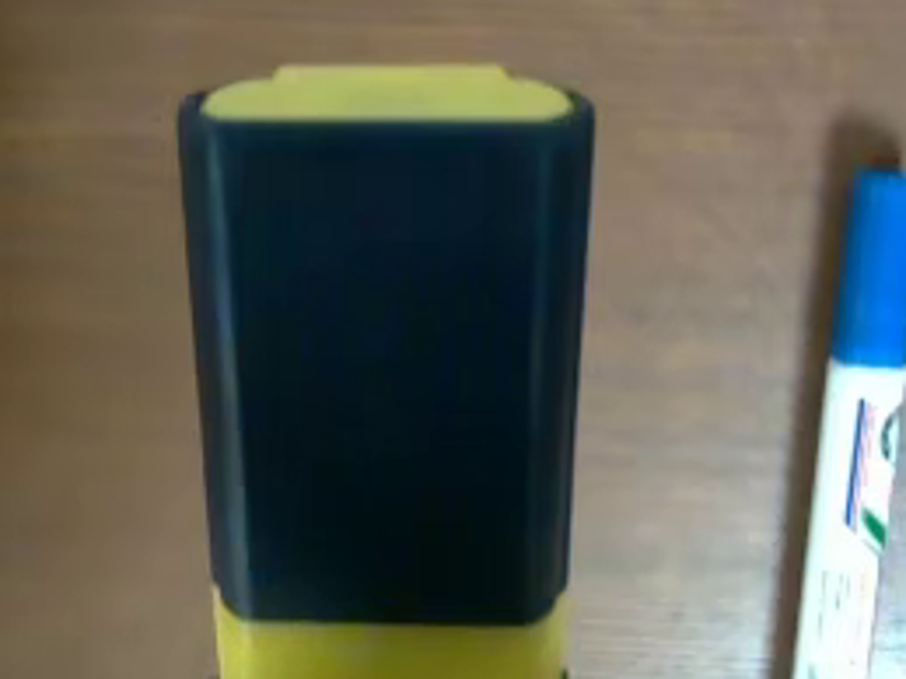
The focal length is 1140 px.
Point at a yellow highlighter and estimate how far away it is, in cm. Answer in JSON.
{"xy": [386, 187], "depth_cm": 6.4}
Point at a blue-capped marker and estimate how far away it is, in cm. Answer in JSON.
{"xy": [876, 309], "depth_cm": 22.5}
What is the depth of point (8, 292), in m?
0.256
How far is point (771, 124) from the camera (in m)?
0.232
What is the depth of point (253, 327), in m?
0.067
